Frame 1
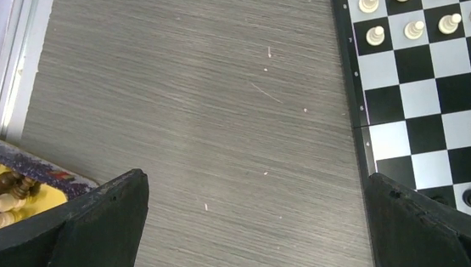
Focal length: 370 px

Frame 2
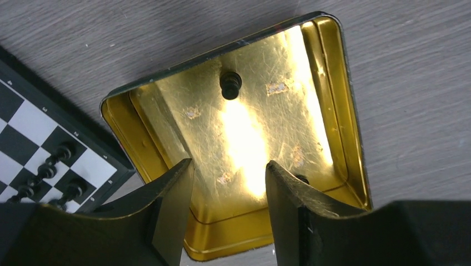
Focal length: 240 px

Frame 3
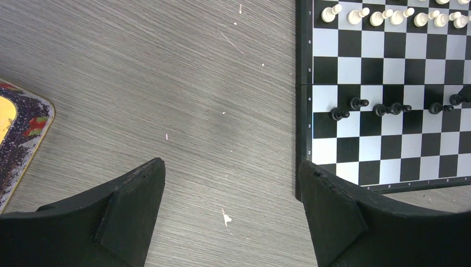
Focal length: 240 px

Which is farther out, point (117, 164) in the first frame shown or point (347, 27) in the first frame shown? point (117, 164) in the first frame shown
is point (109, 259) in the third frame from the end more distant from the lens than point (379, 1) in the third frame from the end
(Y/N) N
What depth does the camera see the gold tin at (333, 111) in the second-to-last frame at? 21.3 centimetres
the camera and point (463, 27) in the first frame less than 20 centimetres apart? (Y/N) N
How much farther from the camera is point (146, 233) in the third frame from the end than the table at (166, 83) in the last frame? 12.2 centimetres
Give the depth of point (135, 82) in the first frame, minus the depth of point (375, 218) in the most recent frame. 32.1 centimetres
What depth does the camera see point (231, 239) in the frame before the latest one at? 23.6 centimetres
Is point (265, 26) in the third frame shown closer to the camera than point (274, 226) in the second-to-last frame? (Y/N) N
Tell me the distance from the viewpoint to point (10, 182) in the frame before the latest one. 23.6 centimetres
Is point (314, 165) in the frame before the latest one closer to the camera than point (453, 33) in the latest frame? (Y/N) Y
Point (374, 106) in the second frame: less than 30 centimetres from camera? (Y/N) Y
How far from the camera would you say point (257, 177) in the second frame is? 24.4 centimetres
